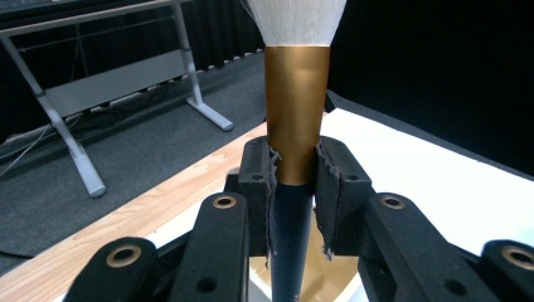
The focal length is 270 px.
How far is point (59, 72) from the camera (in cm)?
154.3
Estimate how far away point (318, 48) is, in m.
0.079
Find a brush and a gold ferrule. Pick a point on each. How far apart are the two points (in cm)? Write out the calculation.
Brush: at (291, 122), depth ≈ 8.6 cm
Gold ferrule: at (295, 63), depth ≈ 8.0 cm
Difference in the image plane ≈ 1.7 cm
Depth difference = 8.6 − 8.0 = 0.6 cm
Total distance = √(difference in the image plane² + depth difference²) = √(1.7² + 0.6²) = 1.8 cm
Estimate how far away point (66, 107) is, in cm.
138.0
